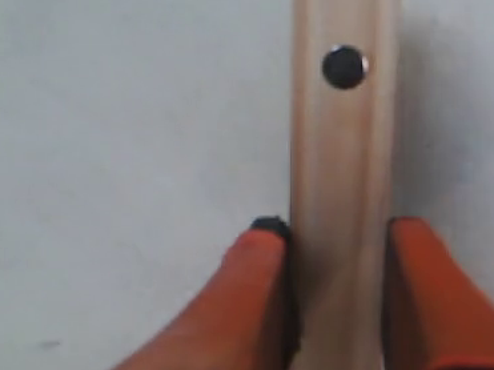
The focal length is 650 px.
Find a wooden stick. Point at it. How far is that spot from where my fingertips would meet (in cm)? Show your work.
Where the fingertips would meet: pixel (340, 266), depth ≈ 12.0 cm
Wooden stick: pixel (346, 0), depth ≈ 9.6 cm
Ahead = object depth - fingertip depth = 9.6 - 12.0 = -2.4 cm
Right of the fingertips ≈ 0.1 cm
Down from the fingertips ≈ -4.5 cm
Straight-line distance = sqrt(ahead^2 + right^2 + down^2) = sqrt((-2.4)^2 + 0.1^2 + (-4.5)^2) = 5.1 cm
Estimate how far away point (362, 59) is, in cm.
9.8
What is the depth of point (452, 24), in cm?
13.1
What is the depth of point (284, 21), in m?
0.129
